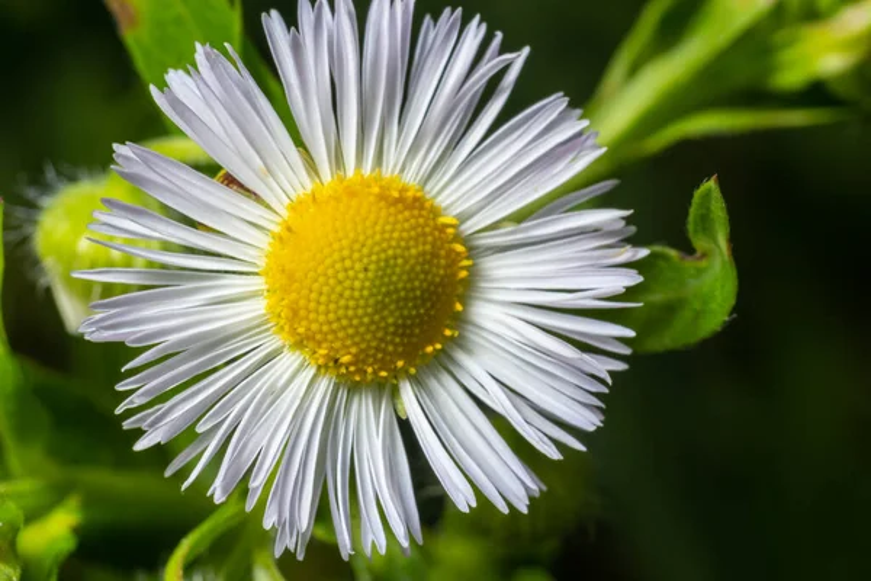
Input: What's the distance from my viewpoint to the spot at (250, 220)? (Unit: centimetres) Don't use digits.
Output: six centimetres
Input: What's the distance from my viewpoint to the flower bud at (77, 246)? (Unit: centimetres) Don't use digits.
Output: six centimetres
Input: What's the distance from my viewpoint to the pointed green leaf at (687, 282)? (Unit: centimetres) Don't use digits.
Output: six centimetres
Input: What's the distance from my viewpoint to the spot at (767, 205)? (Unit: centimetres) Don't use digits.
Output: ten centimetres
Input: What's the distance from my viewpoint to the green leaf at (735, 125)? (Unit: centimetres) Don't use digits.
Output: seven centimetres
Input: What's the distance from my viewpoint to the yellow disc floret? (Unit: centimetres) Don't use digits.
Output: six centimetres
